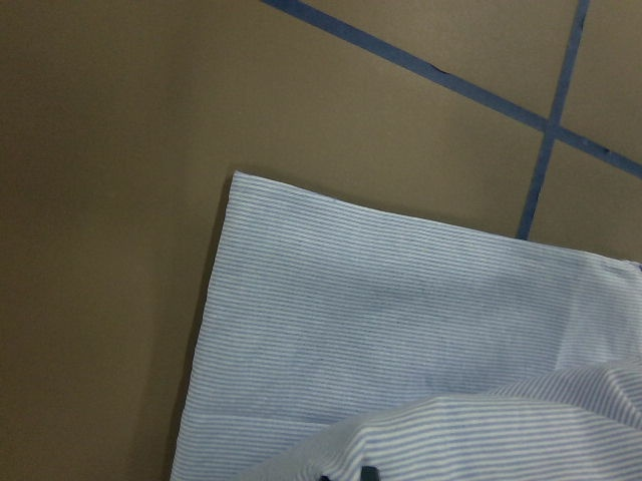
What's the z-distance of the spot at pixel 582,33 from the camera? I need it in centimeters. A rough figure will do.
33 cm
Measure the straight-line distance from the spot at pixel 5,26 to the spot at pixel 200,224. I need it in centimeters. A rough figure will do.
14 cm
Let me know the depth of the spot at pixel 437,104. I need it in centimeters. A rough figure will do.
30 cm
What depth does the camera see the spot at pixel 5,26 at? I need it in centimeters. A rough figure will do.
23 cm
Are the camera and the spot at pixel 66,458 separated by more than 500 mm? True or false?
false
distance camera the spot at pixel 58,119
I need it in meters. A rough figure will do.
0.24 m
